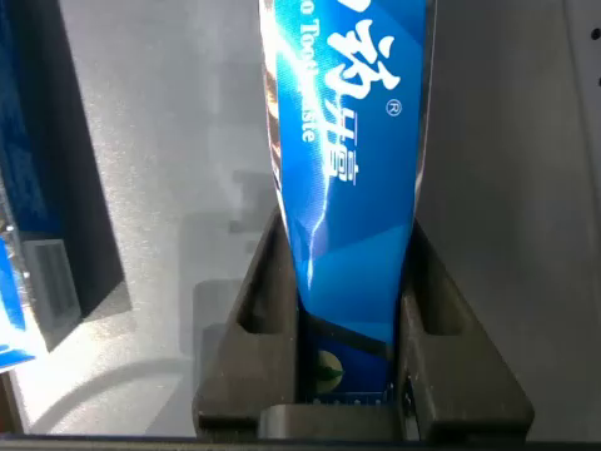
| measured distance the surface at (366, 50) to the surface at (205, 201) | 109 mm |
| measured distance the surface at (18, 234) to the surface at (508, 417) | 118 mm |
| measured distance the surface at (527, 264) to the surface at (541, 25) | 127 mm |
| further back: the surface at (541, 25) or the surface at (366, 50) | The surface at (541, 25) |
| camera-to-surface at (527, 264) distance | 211 mm |
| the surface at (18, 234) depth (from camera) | 107 mm |
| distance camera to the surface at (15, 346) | 105 mm |
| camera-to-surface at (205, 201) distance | 164 mm |
